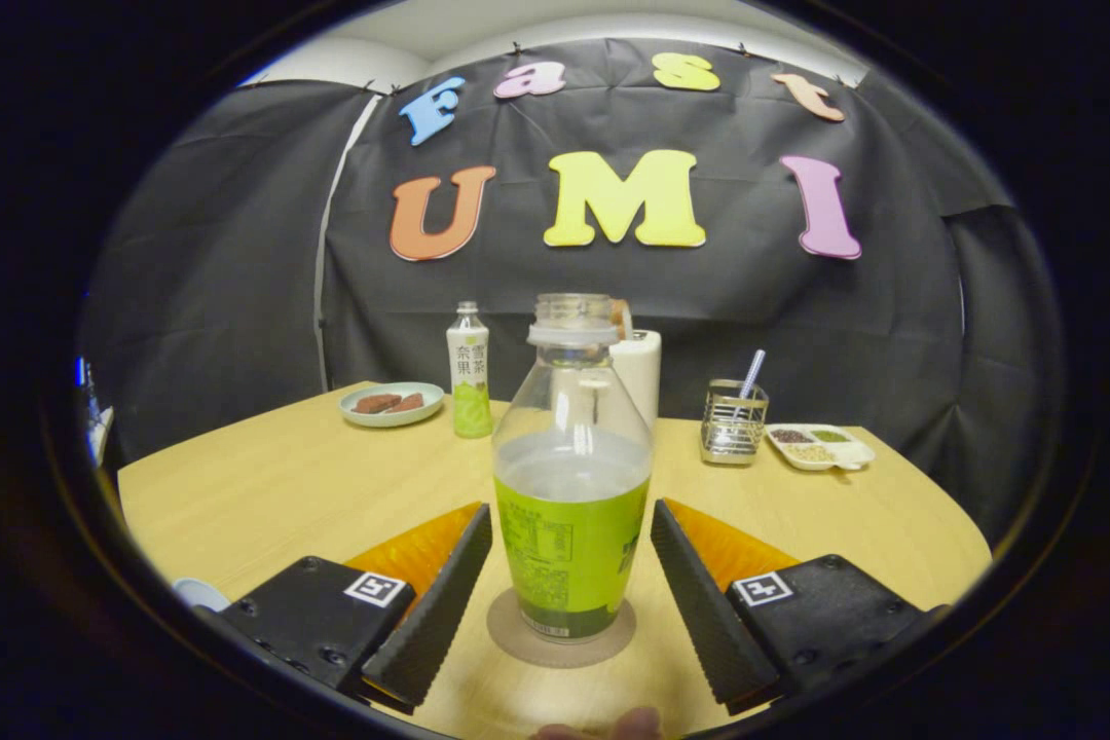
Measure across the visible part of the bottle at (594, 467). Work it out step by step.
True size ≈ 5.8 cm
Opposite edges: (493, 467), (651, 467)
Size in pixels = 651 - 493 = 158 px
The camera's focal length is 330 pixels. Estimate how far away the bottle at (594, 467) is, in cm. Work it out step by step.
Distance = focal length · true size / size in pixels = 330 · 5.8 / 158 = 12.1 cm
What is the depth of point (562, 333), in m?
0.118
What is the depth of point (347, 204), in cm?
71.7
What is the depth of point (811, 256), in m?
0.501
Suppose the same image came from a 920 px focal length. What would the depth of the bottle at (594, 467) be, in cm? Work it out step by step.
Distance = focal length · true size / size in pixels = 920 · 5.8 / 158 = 33.8 cm
